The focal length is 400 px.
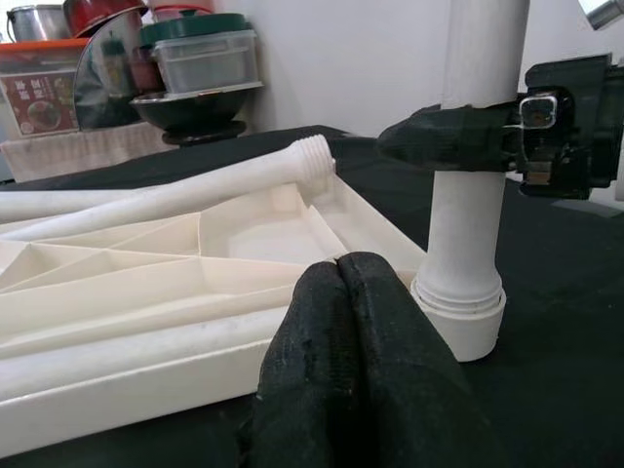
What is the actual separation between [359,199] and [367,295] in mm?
276

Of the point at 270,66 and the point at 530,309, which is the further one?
the point at 270,66

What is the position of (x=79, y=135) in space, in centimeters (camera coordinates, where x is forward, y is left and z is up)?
(121.3, 72.9, 32.0)

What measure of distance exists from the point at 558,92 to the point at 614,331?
15.1cm

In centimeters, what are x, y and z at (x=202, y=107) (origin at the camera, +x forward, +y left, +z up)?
(102.8, 29.2, 34.2)

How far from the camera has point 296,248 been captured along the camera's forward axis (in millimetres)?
318

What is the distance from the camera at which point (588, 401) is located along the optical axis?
17.9 cm

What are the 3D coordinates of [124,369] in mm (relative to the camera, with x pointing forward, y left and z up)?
(174, 84, -59)

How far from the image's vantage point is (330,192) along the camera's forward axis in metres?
0.398

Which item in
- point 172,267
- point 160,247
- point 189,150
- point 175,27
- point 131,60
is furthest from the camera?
point 131,60

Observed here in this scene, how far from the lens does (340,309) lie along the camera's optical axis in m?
0.072

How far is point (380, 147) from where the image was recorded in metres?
0.194

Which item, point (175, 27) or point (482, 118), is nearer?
point (482, 118)

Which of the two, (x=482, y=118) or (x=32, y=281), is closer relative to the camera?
(x=482, y=118)

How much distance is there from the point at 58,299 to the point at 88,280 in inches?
0.77

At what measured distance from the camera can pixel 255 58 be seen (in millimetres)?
1074

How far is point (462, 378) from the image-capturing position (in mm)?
62

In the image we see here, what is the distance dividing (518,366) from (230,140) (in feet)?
2.243

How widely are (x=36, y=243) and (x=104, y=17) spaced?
1221mm

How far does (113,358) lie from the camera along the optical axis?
0.585 feet

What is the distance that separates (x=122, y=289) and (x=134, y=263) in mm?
36

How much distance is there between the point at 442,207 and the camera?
0.191 m

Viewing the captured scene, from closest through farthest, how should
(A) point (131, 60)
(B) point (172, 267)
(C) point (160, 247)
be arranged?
1. (B) point (172, 267)
2. (C) point (160, 247)
3. (A) point (131, 60)
